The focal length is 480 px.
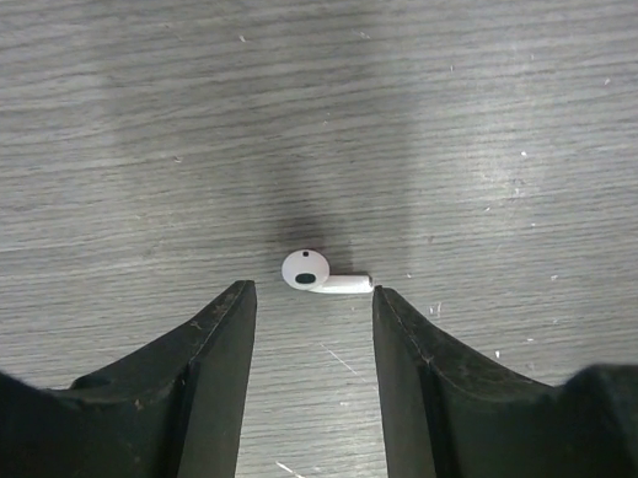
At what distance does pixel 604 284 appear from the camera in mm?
177

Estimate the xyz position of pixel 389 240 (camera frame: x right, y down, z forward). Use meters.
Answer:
(0.024, 0.000, 0.167)

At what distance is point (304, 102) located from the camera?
14.9 cm

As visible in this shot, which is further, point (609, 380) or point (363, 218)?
point (363, 218)

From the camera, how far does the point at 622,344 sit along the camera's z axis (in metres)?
0.187

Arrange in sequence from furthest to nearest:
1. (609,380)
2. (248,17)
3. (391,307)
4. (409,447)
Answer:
(248,17)
(391,307)
(409,447)
(609,380)

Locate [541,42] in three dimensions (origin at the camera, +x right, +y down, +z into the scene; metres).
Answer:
(0.067, -0.060, 0.145)

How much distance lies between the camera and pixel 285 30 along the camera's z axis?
141 mm

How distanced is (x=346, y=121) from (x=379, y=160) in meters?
0.017

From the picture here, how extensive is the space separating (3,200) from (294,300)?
0.103 meters

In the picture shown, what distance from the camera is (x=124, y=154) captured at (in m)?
0.153

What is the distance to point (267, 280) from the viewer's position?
171mm

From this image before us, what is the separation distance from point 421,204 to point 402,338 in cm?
7.3

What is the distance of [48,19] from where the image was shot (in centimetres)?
13.8

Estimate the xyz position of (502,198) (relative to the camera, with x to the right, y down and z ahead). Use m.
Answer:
(0.062, -0.014, 0.163)

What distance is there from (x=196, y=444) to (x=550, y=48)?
14.5 cm

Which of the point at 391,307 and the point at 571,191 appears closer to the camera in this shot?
the point at 391,307

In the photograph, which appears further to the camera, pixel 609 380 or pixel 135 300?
pixel 135 300

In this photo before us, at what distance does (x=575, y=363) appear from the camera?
18.9 cm

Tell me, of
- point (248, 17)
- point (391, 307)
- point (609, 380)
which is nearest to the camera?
point (609, 380)

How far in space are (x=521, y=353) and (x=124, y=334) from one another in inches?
5.95

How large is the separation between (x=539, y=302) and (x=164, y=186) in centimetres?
14.0

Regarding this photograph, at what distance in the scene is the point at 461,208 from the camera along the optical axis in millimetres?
164
